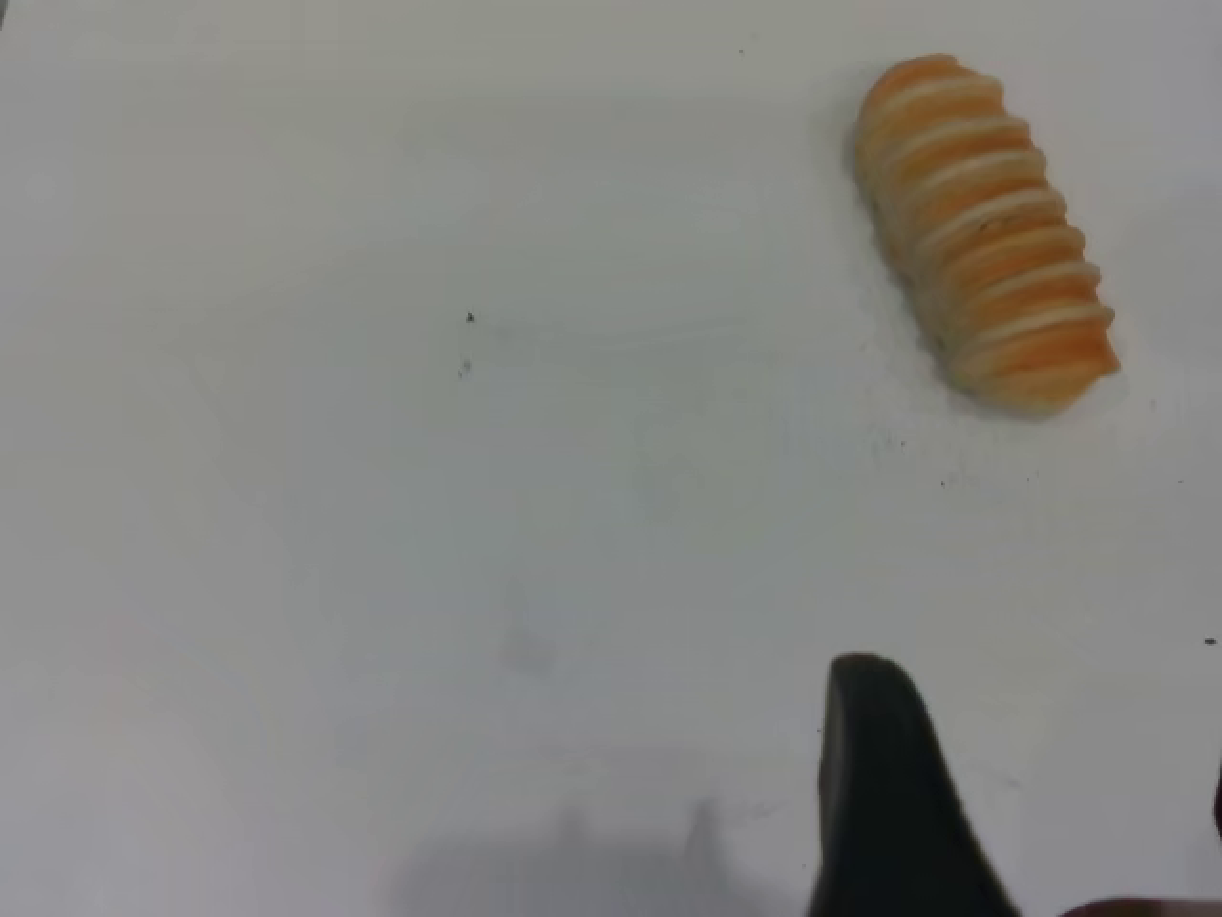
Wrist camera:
distance from camera to the bread: 42.2 cm
object length the bread: 14.6 cm
